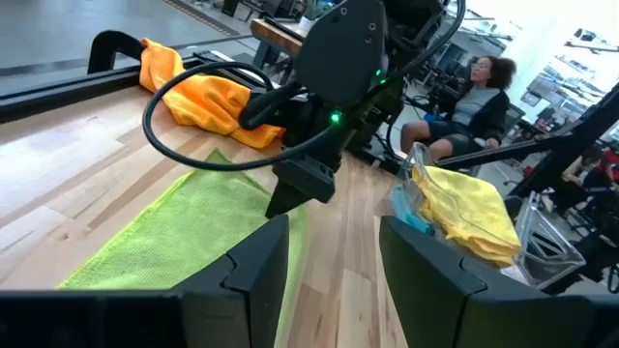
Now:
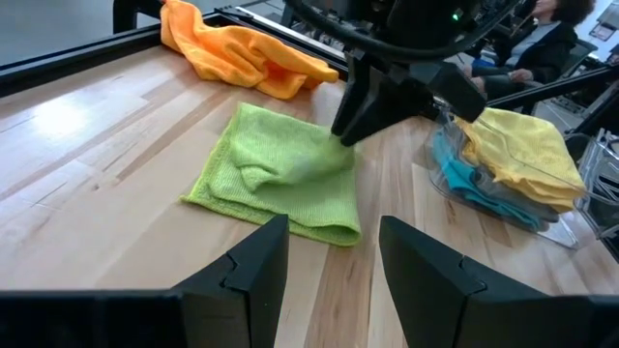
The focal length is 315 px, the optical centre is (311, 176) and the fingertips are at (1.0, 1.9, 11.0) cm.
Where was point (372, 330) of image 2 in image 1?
out of view
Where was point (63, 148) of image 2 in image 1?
[31, 192]
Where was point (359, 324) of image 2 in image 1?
out of view
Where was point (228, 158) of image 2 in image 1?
[202, 206]
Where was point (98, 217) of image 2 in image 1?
[65, 269]
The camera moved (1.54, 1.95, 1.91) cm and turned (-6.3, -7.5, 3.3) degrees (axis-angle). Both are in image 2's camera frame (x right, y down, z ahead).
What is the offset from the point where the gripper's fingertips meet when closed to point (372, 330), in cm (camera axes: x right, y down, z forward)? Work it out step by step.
Same point in image 1: out of view, so can't triangulate
Estimated depth ≈ 23.1 cm
Right of the camera = (x - centre x) × depth / focal length = (372 - 311) × 23.1 / 315 = 4.5 cm
Down from the camera = (y - centre y) × depth / focal length = (330 - 176) × 23.1 / 315 = 11.3 cm
From the fingertips = (right, down, depth) - fingertips = (4.5, 11.3, 23.1) - (1.0, 1.9, 11.0) = (3.5, 9.4, 12.1) cm
Between the fingers? no
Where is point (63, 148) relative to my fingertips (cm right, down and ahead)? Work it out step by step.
Same point in image 1: (31, 192)
Lens distortion: small
Without the rotation = (31, 192) rotated by (6.3, 7.5, -3.3) degrees = (98, 171)
Parallax in x = 98 - 63 = 35 px
Pixels from centre = 98 - 311 = -213 px
Depth = (focal length × move right - pixels from centre × move ahead) / parallax = (315 × 1.54 - (-213) × 1.91) / 35 = (485.1 - (-406.83)) / 35 = 891.93 / 35 = 25.5 cm
Right of the camera ≈ -20.4 cm
Down from the camera ≈ -2.3 cm
From the fingertips = (right, down, depth) - fingertips = (-20.4, -2.3, 25.5) - (1.0, 1.9, 11.0) = (-21.4, -4.2, 14.5) cm
Between the fingers? no
